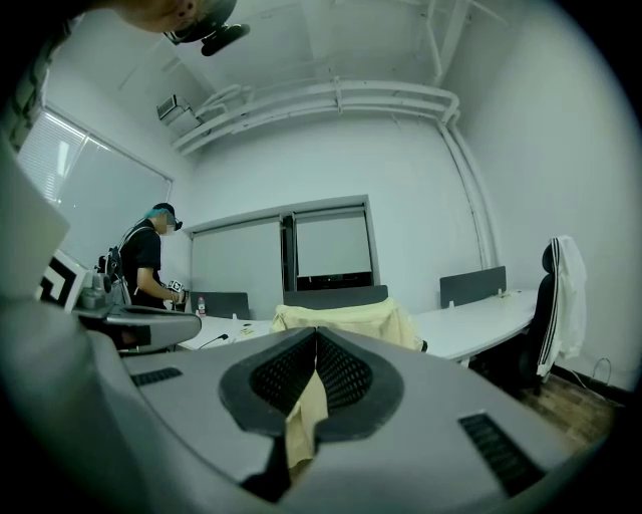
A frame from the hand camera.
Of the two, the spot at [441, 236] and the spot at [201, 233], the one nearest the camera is the spot at [441, 236].
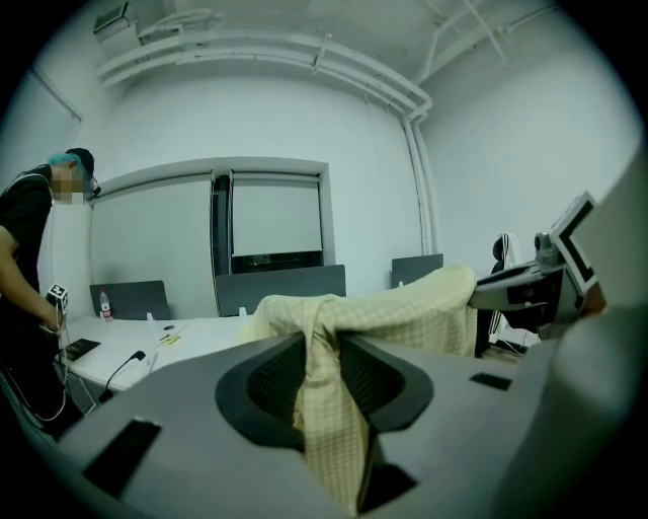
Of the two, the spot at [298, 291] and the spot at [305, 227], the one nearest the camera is the spot at [298, 291].
